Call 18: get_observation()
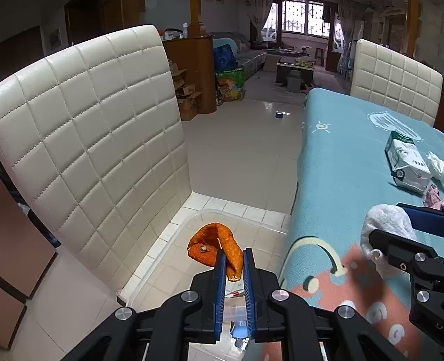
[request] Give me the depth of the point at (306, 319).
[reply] 2.3in
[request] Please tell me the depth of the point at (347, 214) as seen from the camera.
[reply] 7.5in
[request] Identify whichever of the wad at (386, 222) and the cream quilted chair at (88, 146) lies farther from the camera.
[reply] the cream quilted chair
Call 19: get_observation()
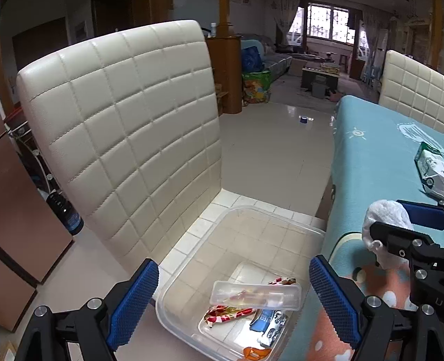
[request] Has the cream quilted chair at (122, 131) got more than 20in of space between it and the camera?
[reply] no
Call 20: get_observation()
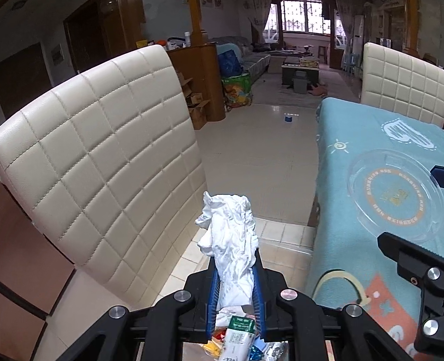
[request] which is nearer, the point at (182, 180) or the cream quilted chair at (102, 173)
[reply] the cream quilted chair at (102, 173)
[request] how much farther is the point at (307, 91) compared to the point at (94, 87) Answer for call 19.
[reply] 106.4in
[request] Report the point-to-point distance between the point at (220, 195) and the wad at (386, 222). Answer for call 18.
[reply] 47.0in
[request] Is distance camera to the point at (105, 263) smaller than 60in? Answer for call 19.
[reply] yes
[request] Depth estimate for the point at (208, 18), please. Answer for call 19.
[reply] 76.2in
